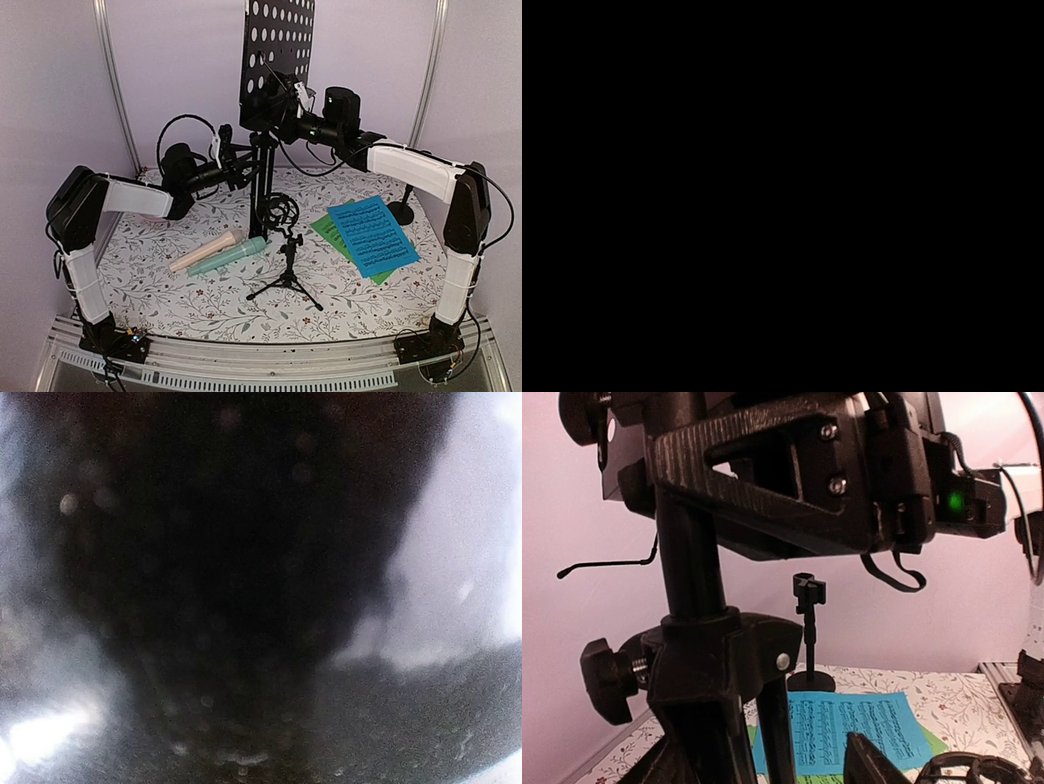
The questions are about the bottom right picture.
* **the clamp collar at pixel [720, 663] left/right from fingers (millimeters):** left by 11
